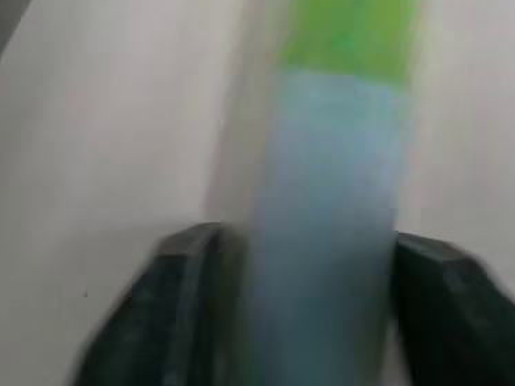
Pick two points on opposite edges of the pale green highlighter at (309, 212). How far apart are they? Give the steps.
True size: about 2.4 cm
Endpoints: (254, 206), (393, 223)
Size in the image = sqrt((393 - 254)^2 + (223 - 206)^2) = 140 px
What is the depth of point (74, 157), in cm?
10.8
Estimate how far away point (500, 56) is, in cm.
11.7
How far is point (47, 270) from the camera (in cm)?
10.0
